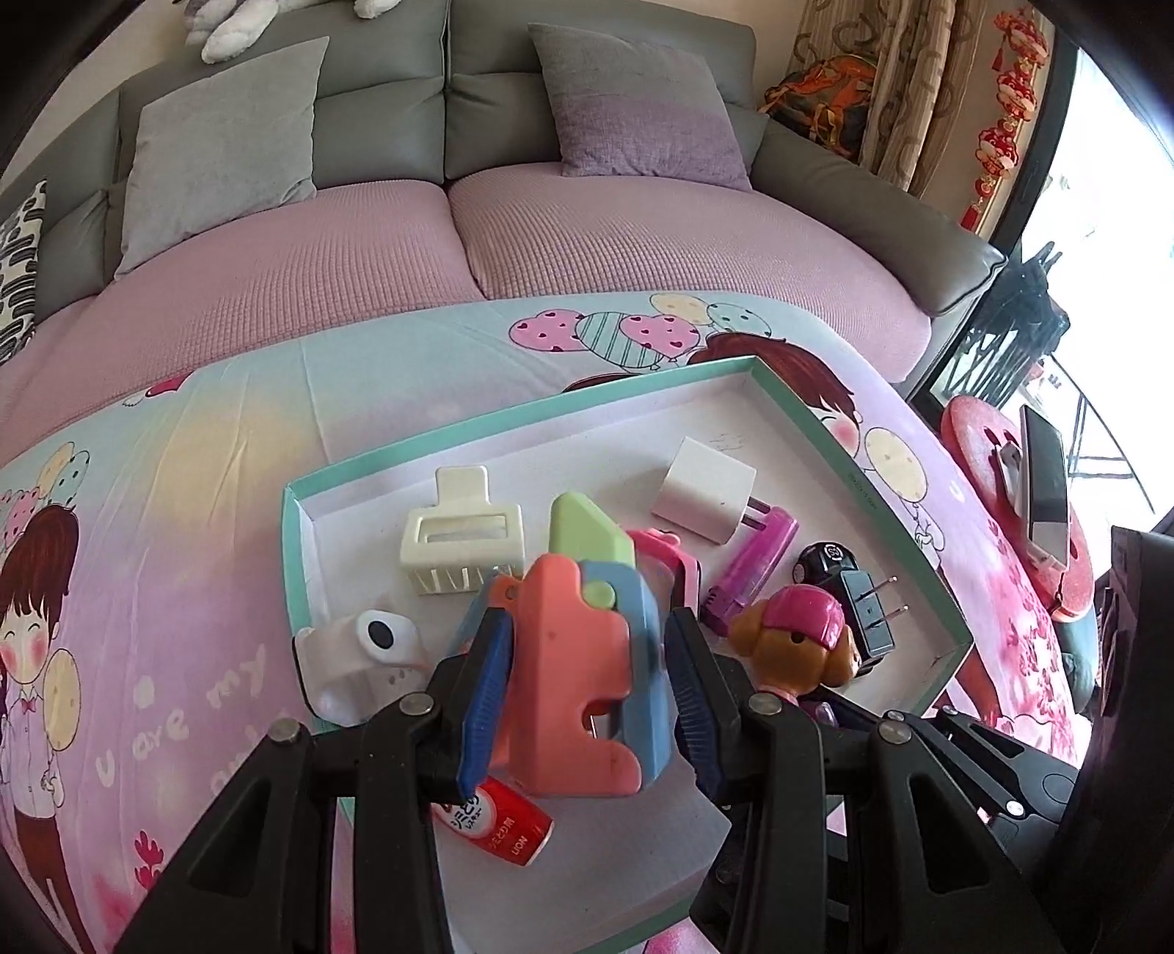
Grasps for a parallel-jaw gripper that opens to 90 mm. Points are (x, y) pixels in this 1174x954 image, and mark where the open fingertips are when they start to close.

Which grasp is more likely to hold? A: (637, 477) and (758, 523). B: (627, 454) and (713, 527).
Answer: A

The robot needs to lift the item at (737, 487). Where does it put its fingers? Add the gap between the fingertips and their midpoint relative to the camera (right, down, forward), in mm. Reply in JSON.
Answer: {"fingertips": [[644, 475], [752, 528]], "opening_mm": 63, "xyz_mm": [59, -2, 230]}

